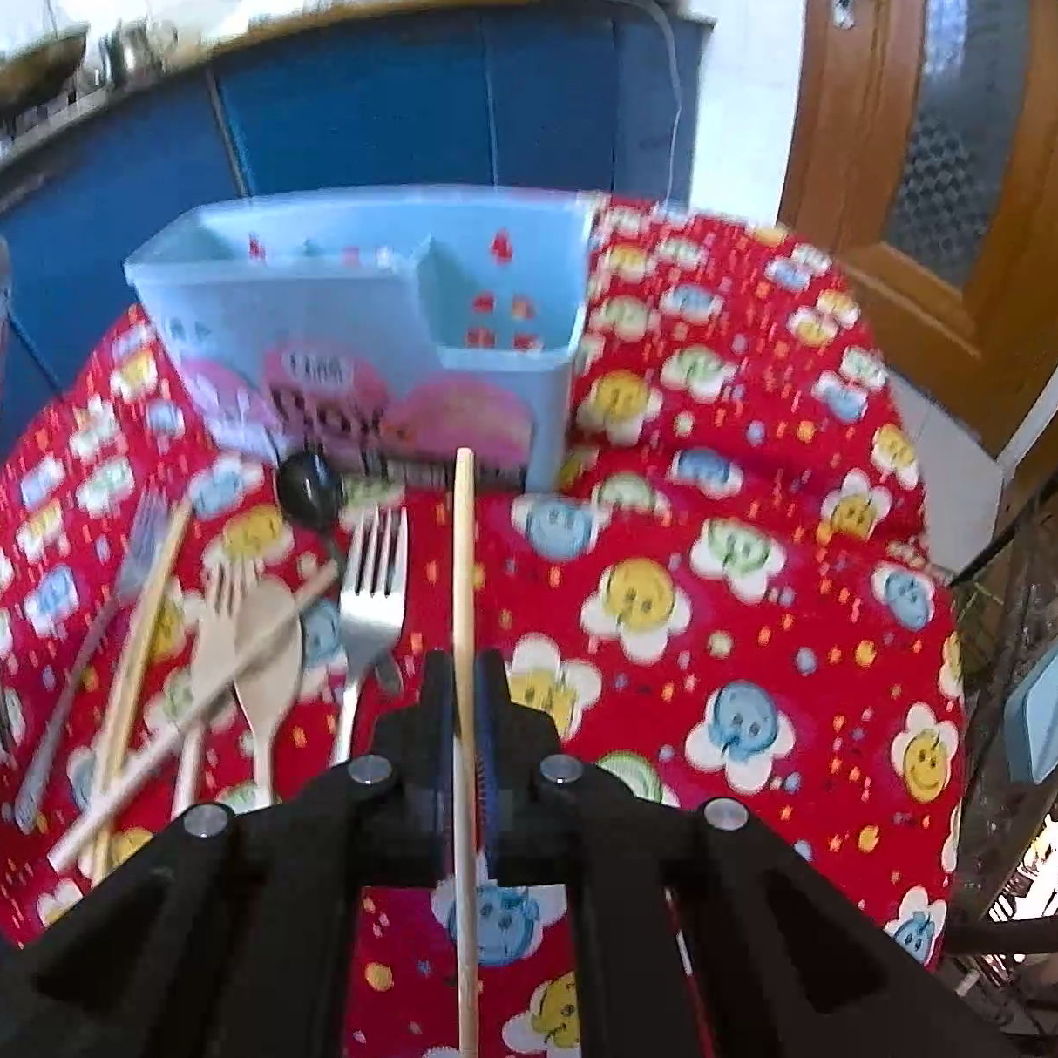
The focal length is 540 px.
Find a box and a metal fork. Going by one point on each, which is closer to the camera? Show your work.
Box: at (381, 328), depth ~ 16.9 cm
Metal fork: at (376, 568), depth ~ 20.5 cm
Comparison: 16.9 < 20.5
Answer: box
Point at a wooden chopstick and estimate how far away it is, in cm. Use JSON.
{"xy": [464, 607], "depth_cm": 12.9}
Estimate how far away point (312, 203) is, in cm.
19.6
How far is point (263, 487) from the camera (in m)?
0.240
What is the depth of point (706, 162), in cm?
112.9
